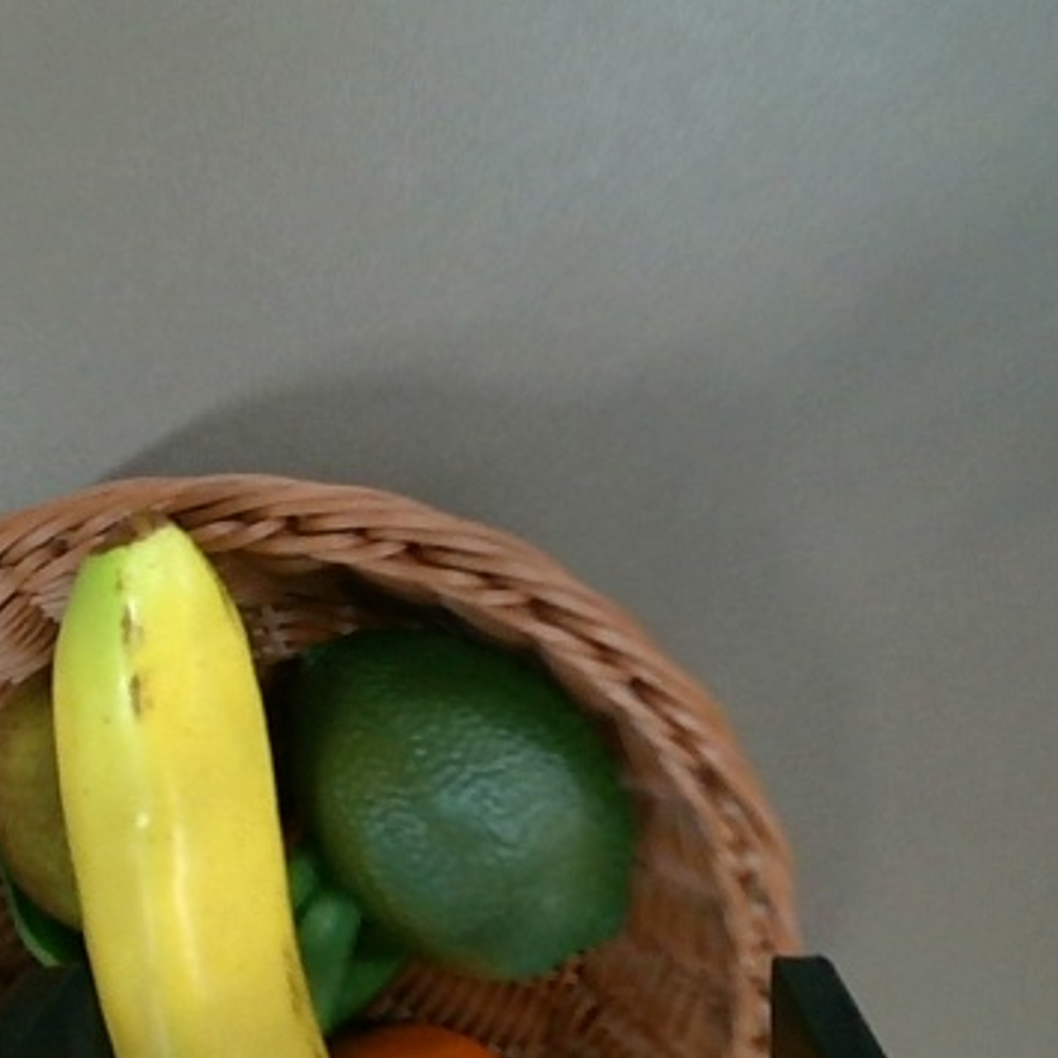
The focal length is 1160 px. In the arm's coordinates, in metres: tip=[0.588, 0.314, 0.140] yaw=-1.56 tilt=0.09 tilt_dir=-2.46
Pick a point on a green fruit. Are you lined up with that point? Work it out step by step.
Green fruit: at (451, 779)
Spot straight below the gripper: (432, 800)
Error right in the picture ≈ 0.004 m
Error up in the picture ≈ 0.003 m
Picture right, in the arm's axes = (cos(yaw), sin(yaw)) = (cos(-1.56), sin(-1.56)) = (0.011, -1.000)
Picture up, in the arm's axes = (-sin(yaw), cos(yaw)) = (1.000, 0.011)
Move = error right · picture right + error up · picture up = 0.004 · (0.011, -1.000) + 0.003 · (1.000, 0.011) = (0.003, -0.004) m
Target = tip + move = (0.588, 0.314) + (0.003, -0.004) = (0.591, 0.310) m
Distance to move = √(0.003² + (-0.004)²) = 0.005 m
Lined up (within 0.02 m)? 0.005 < 0.02, so yes
